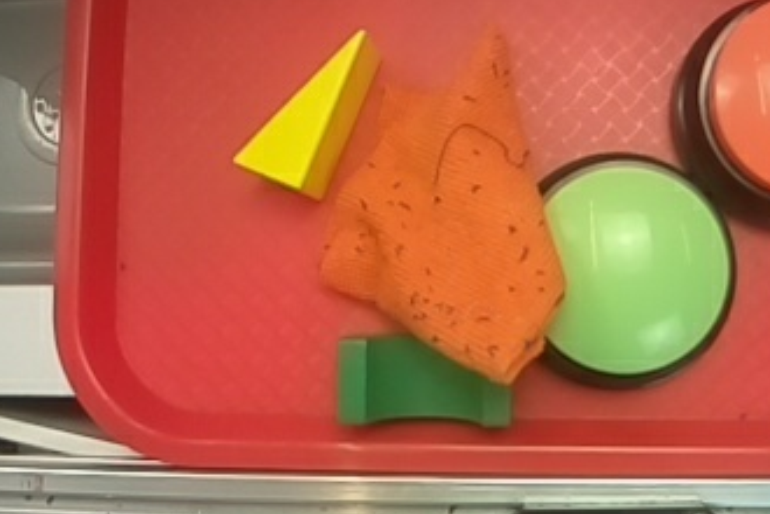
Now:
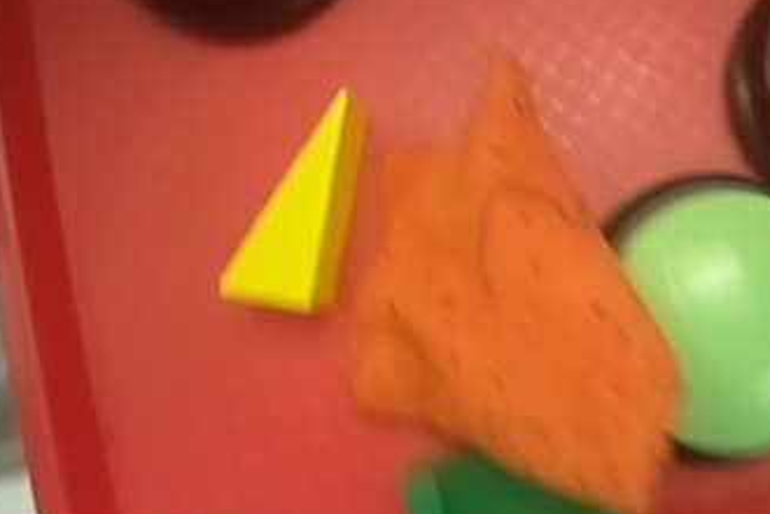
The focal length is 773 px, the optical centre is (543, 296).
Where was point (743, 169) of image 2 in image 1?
[671, 159]
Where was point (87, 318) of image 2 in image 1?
[127, 170]
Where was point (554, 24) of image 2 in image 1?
[544, 14]
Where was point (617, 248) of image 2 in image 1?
[546, 193]
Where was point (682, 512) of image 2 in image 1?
[564, 425]
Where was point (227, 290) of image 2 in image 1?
[237, 166]
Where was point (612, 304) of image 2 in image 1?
[527, 231]
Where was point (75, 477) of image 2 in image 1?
[90, 290]
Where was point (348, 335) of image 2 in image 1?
[328, 225]
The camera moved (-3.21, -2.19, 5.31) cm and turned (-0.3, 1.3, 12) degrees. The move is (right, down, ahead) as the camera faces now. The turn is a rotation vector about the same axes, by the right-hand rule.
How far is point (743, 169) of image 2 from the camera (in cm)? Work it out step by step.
Same point in image 1: (671, 159)
Lens distortion: small
Corrected for the turn = (671, 159) rotated by (0.3, -1.3, -12) degrees = (622, 134)
Shift in x = 622 − 743 = -121 px
Pixels from centre = 622 − 543 = 79 px
Depth = (focal length × move right − pixels from centre × move ahead) ÷ shift = (773 × (-3.21) − 79 × 5.31) ÷ (-121) = (-2481.33 − 419.49) ÷ (-121) = -2900.82 ÷ (-121) = 24.0 cm
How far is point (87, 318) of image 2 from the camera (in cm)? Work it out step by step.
Same point in image 1: (127, 170)
Lens distortion: too large to triangulate
Estimated depth ≈ 23.1 cm
